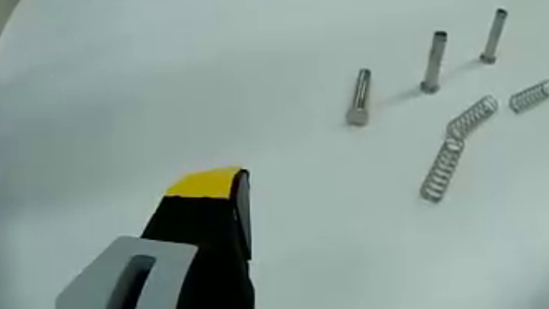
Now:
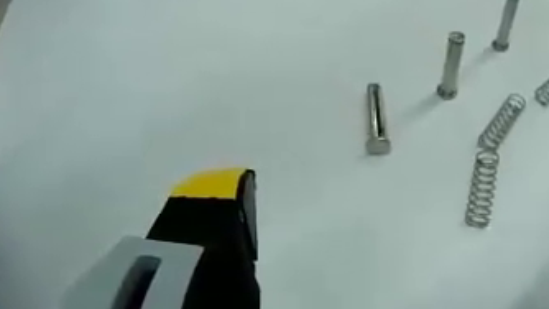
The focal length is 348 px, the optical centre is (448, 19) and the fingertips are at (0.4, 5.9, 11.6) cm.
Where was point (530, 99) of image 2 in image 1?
[503, 104]
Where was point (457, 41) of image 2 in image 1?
[440, 38]
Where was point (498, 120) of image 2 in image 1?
[469, 115]
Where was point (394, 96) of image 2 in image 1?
[381, 84]
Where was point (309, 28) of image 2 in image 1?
[320, 21]
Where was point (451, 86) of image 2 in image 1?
[433, 82]
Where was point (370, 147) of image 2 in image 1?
[350, 117]
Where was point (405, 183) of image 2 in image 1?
[374, 155]
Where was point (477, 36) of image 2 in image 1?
[468, 49]
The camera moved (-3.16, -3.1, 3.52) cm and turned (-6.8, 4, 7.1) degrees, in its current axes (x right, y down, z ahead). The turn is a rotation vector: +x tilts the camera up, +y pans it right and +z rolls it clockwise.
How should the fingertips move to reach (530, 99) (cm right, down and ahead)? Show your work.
In image 1: (503, 104)
Lens distortion: small
Without the rotation = (503, 104) rotated by (6.8, -4, -7.1) degrees = (485, 55)
Disparity in x = 485 - 530 = -45 px
Pixels from centre = 485 - 448 = 37 px
Depth = (focal length * move right - pixels from centre * move ahead) / disparity = (348 * (-3.16) - 37 * 3.52) / (-45) = (-1099.68 - 130.24) / (-45) = -1229.92 / (-45) = 27.3 cm
Right of the camera ≈ 6.7 cm
Down from the camera ≈ 6.5 cm
From the fingertips = (right, down, depth) - fingertips = (6.7, 6.5, 27.3) - (0.4, 5.9, 11.6) = (6.3, 0.6, 15.7) cm
Between the fingers? no
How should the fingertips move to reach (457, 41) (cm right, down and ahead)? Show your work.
In image 1: (440, 38)
Lens distortion: small
Without the rotation = (440, 38) rotated by (6.8, -4, -7.1) degrees = (415, -1)
Disparity in x = 415 - 457 = -42 px
Pixels from centre = 415 - 448 = -33 px
Depth = (focal length * move right - pixels from centre * move ahead) / disparity = (348 * (-3.16) - (-33) * 3.52) / (-42) = (-1099.68 - (-116.16)) / (-42) = -983.52 / (-42) = 23.4 cm
Right of the camera = (x - centre x) * depth / focal length = (457 - 448) * 23.4 / 348 = 0.6 cm
Down from the camera = (y - centre y) * depth / focal length = (41 - 19) * 23.4 / 348 = 1.5 cm
From the fingertips = (right, down, depth) - fingertips = (0.6, 1.5, 23.4) - (0.4, 5.9, 11.6) = (0.2, -4.4, 11.8) cm
Between the fingers? no
